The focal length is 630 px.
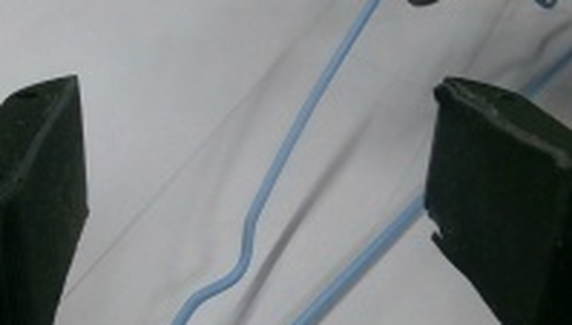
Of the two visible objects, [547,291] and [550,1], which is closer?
[547,291]

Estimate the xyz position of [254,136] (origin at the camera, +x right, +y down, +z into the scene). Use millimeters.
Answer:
(-17, -13, 322)

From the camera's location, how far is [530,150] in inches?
3.57

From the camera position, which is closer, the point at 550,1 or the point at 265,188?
the point at 265,188

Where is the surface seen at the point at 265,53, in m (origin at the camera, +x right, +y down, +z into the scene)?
(-0.013, -0.063, 0.362)

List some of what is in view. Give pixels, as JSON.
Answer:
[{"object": "hanger", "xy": [300, 127]}]

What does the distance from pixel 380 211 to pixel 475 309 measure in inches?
2.41

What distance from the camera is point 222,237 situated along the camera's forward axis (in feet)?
0.921

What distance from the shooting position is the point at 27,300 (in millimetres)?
80

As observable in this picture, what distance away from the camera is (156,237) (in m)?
0.273

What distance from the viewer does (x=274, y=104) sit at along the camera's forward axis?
338 millimetres

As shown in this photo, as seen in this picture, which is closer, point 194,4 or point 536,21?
point 194,4

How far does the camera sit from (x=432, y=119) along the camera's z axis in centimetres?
35.6

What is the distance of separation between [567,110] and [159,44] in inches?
9.42

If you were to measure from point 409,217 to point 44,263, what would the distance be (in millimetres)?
243

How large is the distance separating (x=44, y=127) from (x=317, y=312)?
19.7 centimetres

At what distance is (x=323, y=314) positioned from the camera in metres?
0.267

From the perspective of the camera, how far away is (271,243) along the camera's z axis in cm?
28.4
